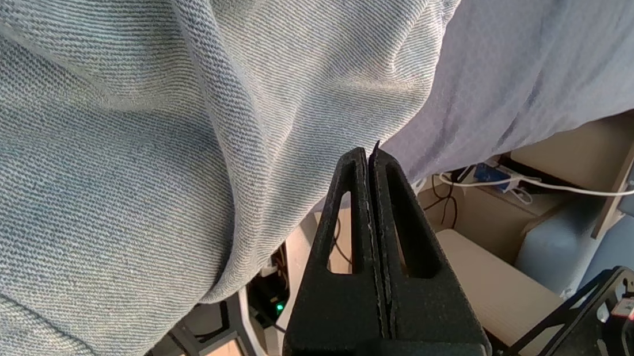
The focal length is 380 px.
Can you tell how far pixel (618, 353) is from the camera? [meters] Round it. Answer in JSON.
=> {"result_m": 0.35}
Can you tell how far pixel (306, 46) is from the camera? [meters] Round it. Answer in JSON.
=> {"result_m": 0.14}
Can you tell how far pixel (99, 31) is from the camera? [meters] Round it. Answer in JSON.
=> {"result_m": 0.09}
